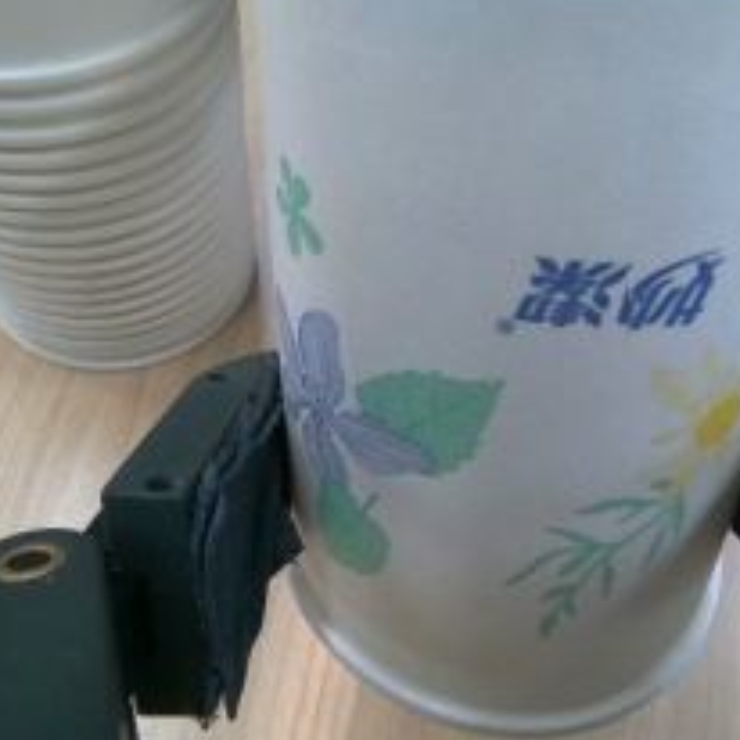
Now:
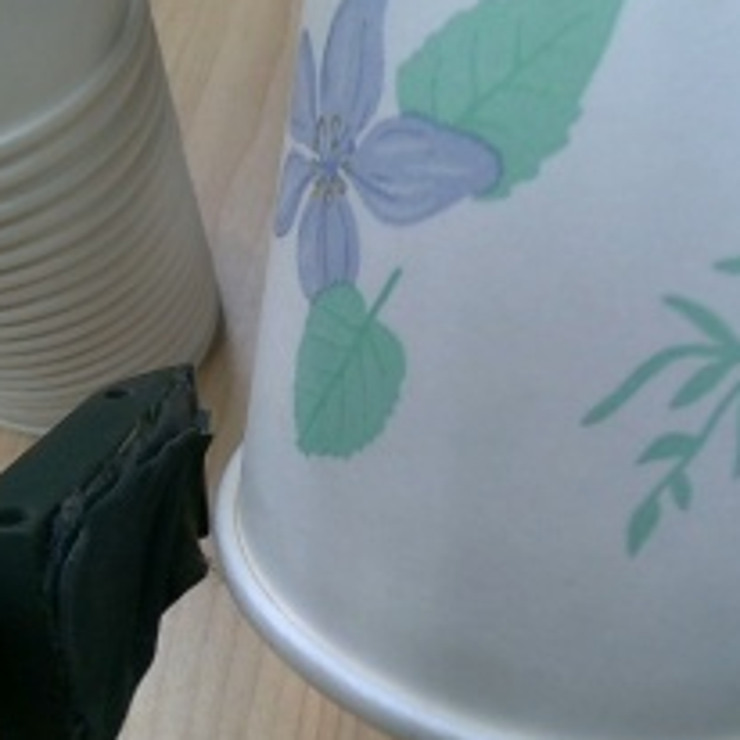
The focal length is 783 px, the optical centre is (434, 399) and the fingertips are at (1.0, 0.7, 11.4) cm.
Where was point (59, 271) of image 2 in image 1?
[115, 199]
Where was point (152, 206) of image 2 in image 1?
[211, 150]
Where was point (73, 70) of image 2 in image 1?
[157, 12]
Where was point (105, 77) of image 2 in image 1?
[187, 24]
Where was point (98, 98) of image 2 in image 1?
[177, 42]
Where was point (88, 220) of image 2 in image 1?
[150, 154]
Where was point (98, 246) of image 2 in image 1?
[157, 180]
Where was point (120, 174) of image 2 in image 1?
[186, 116]
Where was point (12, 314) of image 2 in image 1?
[64, 236]
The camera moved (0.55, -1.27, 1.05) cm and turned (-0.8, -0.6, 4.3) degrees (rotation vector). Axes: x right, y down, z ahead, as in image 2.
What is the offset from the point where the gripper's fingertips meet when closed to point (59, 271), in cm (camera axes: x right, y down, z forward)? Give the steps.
In image 1: (115, 199)
Lens distortion: small
Without the rotation = (115, 199) rotated by (0.8, 0.6, -4.3) degrees = (109, 212)
Parallax in y = 212 - 271 = -59 px
Pixels from centre = 212 - 399 = -187 px
Depth = (focal length · move down - pixels from centre · move ahead) / parallax = (783 · (-1.27) - (-187) · 1.05) / (-59) = (-994.41 - (-196.35)) / (-59) = -798.06 / (-59) = 13.5 cm
Right of the camera = (x - centre x) · depth / focal length = (59 - 434) · 13.5 / 783 = -6.5 cm
Down from the camera = (y - centre y) · depth / focal length = (271 - 399) · 13.5 / 783 = -2.2 cm
From the fingertips = (right, down, depth) - fingertips = (-6.5, -2.2, 13.5) - (1.0, 0.7, 11.4) = (-7.5, -2.9, 2.1) cm
Between the fingers? no
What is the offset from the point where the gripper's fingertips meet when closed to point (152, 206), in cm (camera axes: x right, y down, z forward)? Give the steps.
In image 1: (211, 150)
Lens distortion: small
Without the rotation = (211, 150) rotated by (0.8, 0.6, -4.3) degrees = (200, 156)
Parallax in y = 156 - 206 = -50 px
Pixels from centre = 156 - 399 = -243 px
Depth = (focal length · move down - pixels from centre · move ahead) / parallax = (783 · (-1.27) - (-243) · 1.05) / (-50) = (-994.41 - (-255.15)) / (-50) = -739.26 / (-50) = 14.8 cm
Right of the camera = (x - centre x) · depth / focal length = (152 - 434) · 14.8 / 783 = -5.3 cm
Down from the camera = (y - centre y) · depth / focal length = (206 - 399) · 14.8 / 783 = -3.6 cm
From the fingertips = (right, down, depth) - fingertips = (-5.3, -3.6, 14.8) - (1.0, 0.7, 11.4) = (-6.3, -4.3, 3.4) cm
Between the fingers? no
